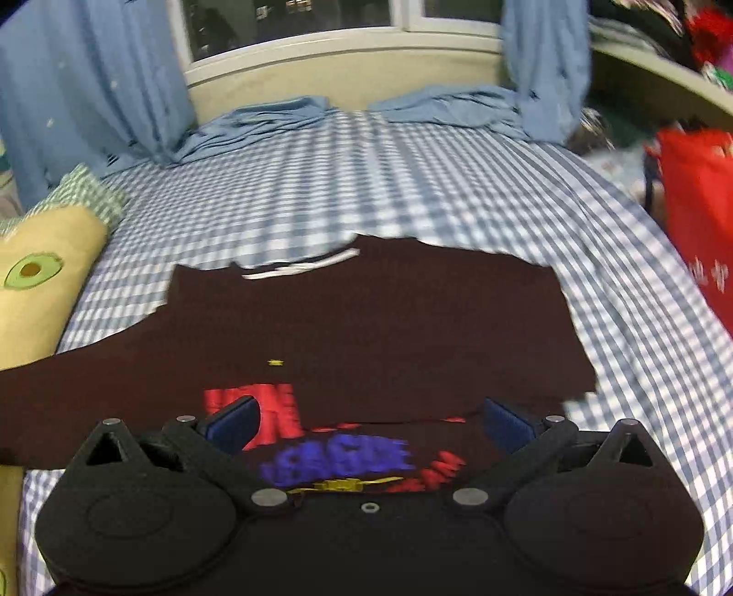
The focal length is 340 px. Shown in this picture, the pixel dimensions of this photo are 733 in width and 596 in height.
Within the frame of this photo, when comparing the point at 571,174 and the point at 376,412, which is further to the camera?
the point at 571,174

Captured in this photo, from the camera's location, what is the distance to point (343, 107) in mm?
1077

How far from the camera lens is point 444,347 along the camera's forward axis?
40.3 cm

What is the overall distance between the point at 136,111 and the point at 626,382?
4.505 feet

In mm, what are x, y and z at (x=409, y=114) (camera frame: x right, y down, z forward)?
(127, -654, 975)

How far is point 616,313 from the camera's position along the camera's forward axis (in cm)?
41.1

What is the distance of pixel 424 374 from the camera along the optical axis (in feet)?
1.245

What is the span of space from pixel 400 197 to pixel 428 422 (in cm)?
45.6

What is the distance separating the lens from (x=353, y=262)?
0.513 meters

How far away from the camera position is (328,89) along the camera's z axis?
3.328 ft

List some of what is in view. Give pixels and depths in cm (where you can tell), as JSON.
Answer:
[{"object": "red bag", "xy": [701, 220]}, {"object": "checked bed sheet", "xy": [412, 184], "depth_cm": 67.8}]

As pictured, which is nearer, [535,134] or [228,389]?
[228,389]

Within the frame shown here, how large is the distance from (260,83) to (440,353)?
1.120m

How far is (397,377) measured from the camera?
381 millimetres

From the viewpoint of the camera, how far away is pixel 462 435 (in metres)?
0.327

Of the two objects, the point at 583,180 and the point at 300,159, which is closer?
the point at 583,180

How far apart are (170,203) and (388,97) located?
83.3 centimetres

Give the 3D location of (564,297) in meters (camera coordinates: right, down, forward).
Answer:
(0.270, -0.025, 0.424)
